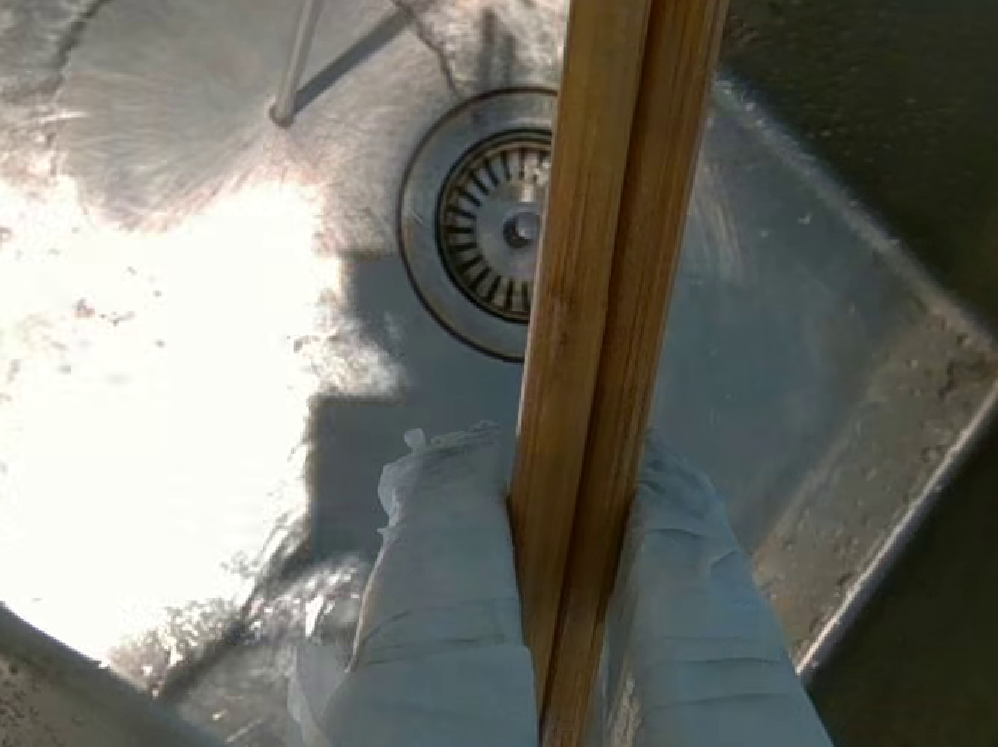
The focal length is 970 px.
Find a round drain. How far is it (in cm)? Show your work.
Position in the image: (477, 174)
Opposite edges: (455, 333), (487, 95)
Apparent span = sqrt((487 - 455)^2 + (333 - 95)^2) = 240 px
Physical span ≈ 10.3 cm
Depth = focal length * physical span / apparent span = 970 * 10.3 / 240 = 41.6 cm
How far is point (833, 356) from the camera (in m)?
0.45
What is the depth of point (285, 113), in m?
0.40
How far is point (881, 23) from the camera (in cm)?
35.7
